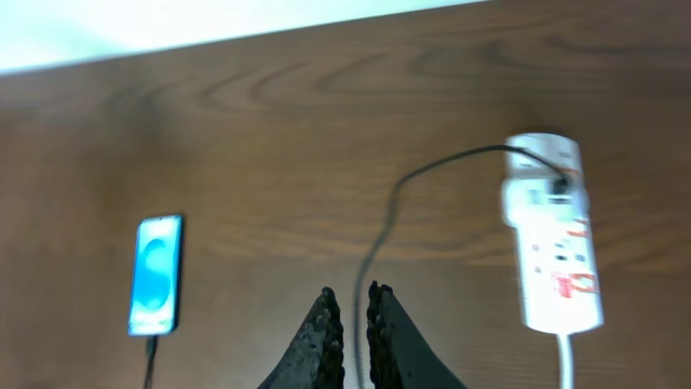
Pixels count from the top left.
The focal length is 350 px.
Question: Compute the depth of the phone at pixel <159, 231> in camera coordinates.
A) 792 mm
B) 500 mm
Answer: B) 500 mm

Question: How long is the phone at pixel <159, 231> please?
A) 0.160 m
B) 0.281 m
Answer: A) 0.160 m

